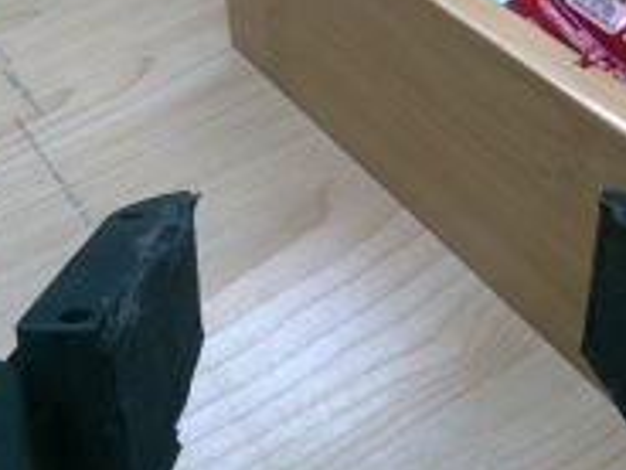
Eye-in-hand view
[request] depth of pixel (535, 304)
I need it in centimetres. Reply in plain English.
[reply] 19.5cm, roughly.
[request] Estimate, in the real 3D scene, the distance from pixel (161, 69) to pixel (324, 206). I need it in centimetres. Reply in plain English.
[reply] approx 9.5cm
[request] Between pixel (535, 304) and pixel (454, 263), what's the distance? I need it in centimetres. Reply in plain English.
[reply] Somewhere around 3.0cm.
[request] is pixel (324, 206) more distant from the lens than pixel (460, 158)
[reply] Yes
[request] what depth is pixel (454, 263) at
I need it in centimetres. Reply in plain English.
[reply] 21.7cm.
[request] In the actual world, pixel (460, 158) is how far from pixel (103, 424)? I need it in centimetres. Reply in plain English.
[reply] 14.0cm or so.
[request] What's the depth to pixel (103, 424)? I need it in centimetres. Reply in plain English.
[reply] Somewhere near 7.5cm.
